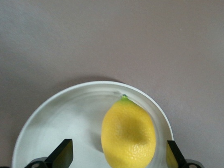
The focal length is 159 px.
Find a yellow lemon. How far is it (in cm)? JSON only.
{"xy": [128, 137], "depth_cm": 16.1}
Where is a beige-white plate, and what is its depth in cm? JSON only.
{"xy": [59, 111], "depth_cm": 19.3}
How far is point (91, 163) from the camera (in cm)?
21.4
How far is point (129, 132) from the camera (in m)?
0.163
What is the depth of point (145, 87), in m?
0.230
